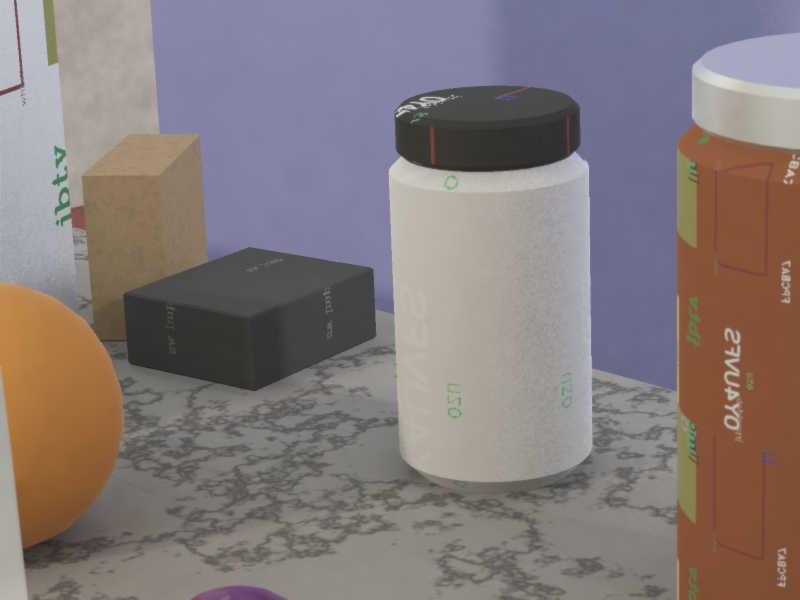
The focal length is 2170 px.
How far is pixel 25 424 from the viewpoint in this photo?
0.589m

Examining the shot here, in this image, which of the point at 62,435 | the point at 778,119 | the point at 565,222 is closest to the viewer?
the point at 778,119

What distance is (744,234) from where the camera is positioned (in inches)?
19.16

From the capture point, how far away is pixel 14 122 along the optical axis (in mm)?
755

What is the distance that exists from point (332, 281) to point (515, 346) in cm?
15.9

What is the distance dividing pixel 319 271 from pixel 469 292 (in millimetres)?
171

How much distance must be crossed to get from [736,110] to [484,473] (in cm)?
19.5

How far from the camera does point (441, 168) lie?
63.0 cm

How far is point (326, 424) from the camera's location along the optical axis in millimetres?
721

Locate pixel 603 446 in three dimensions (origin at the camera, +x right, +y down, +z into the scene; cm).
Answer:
(6.5, 4.7, 69.1)

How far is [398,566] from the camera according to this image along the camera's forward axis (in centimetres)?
60.8

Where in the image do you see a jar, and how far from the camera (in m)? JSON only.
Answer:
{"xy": [491, 287], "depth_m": 0.632}

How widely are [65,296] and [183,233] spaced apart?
0.059m

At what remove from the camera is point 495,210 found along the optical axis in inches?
24.61

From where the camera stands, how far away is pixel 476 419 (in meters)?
0.644

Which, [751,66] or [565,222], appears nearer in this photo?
[751,66]

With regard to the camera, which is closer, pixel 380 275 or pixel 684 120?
pixel 684 120

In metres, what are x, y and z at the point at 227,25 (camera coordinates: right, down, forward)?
(-0.089, -0.142, 1.127)
